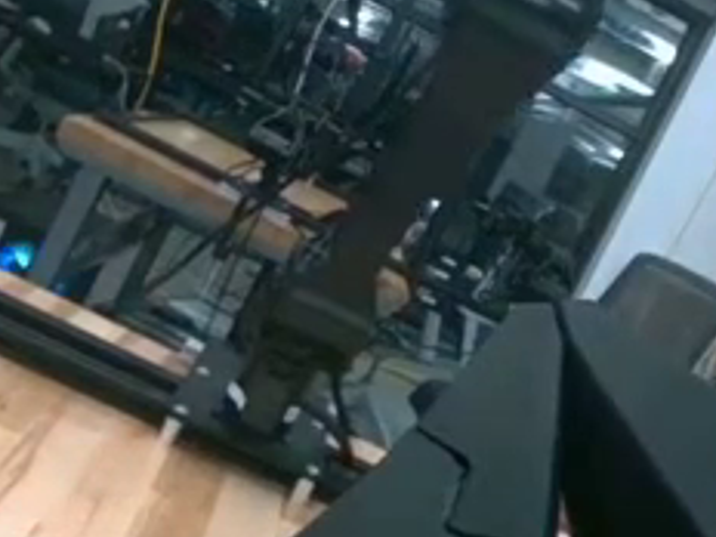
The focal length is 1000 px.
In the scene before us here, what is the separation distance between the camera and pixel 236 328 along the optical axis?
0.863 m

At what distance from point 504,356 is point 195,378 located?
73.9cm

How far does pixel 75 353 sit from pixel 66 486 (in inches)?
7.15

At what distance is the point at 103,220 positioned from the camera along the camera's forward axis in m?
2.377

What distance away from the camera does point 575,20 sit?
602 millimetres

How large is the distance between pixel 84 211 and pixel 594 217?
313.2 cm

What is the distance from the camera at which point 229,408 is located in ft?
2.626

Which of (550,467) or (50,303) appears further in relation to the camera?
(50,303)

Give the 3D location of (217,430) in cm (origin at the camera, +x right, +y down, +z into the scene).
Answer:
(-10.3, 12.0, 78.5)

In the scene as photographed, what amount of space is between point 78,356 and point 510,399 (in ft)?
2.469

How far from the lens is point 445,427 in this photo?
0.075 meters

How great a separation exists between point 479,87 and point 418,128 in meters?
0.052

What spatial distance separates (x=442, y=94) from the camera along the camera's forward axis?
645mm

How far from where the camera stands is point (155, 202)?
204.6 centimetres

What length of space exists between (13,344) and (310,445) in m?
0.236

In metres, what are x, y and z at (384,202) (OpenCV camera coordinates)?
(0.020, -0.047, 0.700)

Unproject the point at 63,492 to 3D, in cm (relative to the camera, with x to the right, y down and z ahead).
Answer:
(-17.1, 13.0, 62.6)

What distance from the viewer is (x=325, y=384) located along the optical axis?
2.788 feet

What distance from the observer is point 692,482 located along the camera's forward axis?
2.57 inches
